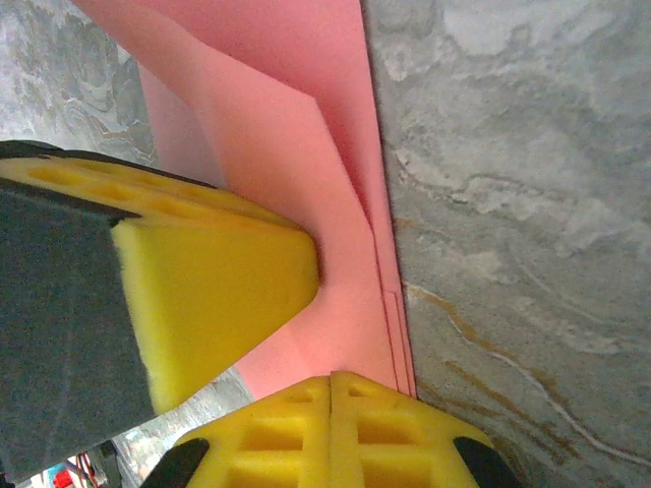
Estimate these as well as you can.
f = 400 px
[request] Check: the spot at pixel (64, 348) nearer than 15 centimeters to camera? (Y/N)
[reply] Y
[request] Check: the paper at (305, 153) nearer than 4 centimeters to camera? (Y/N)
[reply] N
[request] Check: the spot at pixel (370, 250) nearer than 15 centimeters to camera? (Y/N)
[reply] Y
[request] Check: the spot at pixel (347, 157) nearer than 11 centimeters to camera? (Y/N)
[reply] Y
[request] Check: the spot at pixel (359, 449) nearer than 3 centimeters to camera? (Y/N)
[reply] N
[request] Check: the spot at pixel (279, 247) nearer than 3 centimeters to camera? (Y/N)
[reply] N
